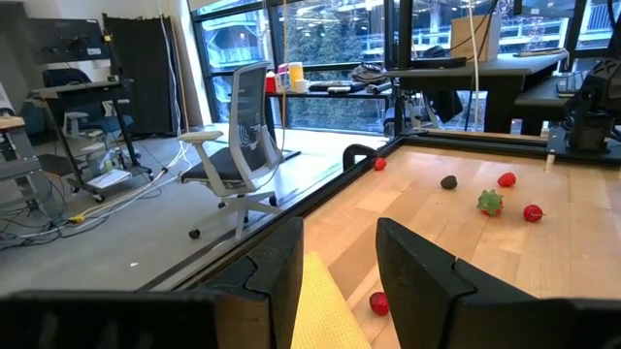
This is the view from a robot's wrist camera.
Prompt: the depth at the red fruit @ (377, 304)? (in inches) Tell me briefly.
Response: From the viewpoint of this photo, the red fruit @ (377, 304) is 12.2 in away.

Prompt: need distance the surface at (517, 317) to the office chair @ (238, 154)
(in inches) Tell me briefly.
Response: Measured point to point, the surface at (517, 317) and the office chair @ (238, 154) are 68.7 in apart.

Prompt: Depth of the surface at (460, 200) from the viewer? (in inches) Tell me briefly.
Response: The surface at (460, 200) lies at roughly 20.4 in from the camera.

